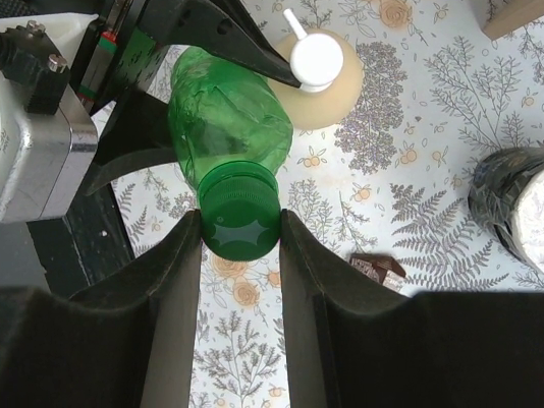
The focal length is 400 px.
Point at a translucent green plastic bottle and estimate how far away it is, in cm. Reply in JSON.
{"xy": [230, 125], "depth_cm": 17.5}
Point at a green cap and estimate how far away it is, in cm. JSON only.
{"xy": [237, 193], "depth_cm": 13.7}
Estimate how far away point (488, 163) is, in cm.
37.5
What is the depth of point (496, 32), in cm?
35.9
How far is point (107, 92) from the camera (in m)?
0.177
